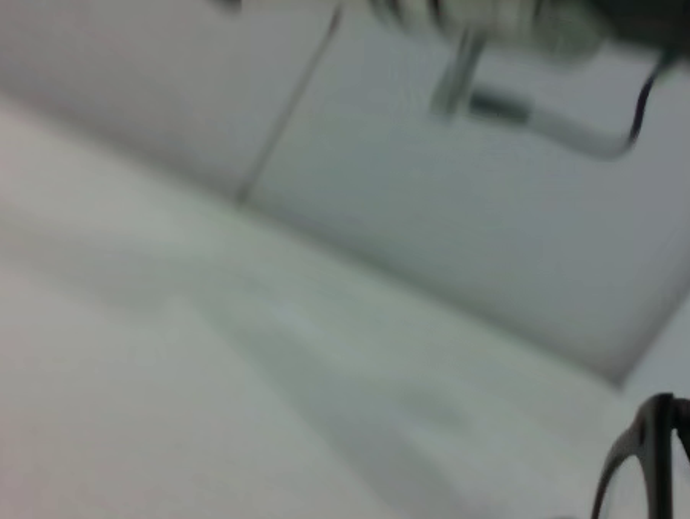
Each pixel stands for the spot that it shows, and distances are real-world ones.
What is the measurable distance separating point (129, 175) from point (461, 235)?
27.0 cm

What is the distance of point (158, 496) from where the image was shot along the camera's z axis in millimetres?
358

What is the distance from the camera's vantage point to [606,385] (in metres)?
0.820

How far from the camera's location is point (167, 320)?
50.6 centimetres

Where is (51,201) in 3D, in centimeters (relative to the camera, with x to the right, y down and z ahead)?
(-17.9, -3.5, 58.3)

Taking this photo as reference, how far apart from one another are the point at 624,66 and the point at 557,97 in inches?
2.25

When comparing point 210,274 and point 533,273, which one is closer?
point 210,274

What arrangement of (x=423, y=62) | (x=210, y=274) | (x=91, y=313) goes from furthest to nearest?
1. (x=423, y=62)
2. (x=210, y=274)
3. (x=91, y=313)

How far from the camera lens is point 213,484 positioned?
0.384 m

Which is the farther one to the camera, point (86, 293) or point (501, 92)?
point (501, 92)

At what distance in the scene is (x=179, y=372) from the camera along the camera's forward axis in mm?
458

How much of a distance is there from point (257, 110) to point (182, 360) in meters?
0.308

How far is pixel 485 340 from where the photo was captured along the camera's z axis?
30.80 inches

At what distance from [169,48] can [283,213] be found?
0.153m

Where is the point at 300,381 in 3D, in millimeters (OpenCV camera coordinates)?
(-25, 68, 517)

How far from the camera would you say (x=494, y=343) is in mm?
787

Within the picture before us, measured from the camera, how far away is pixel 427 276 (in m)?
0.779

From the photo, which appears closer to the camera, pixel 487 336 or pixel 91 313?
pixel 91 313

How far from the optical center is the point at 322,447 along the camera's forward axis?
460 mm

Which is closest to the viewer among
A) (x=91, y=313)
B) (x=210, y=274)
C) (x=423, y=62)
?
(x=91, y=313)

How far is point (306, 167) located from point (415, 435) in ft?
0.939

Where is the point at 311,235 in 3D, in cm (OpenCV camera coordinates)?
(-2.8, -2.0, 76.4)

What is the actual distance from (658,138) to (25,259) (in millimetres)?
501
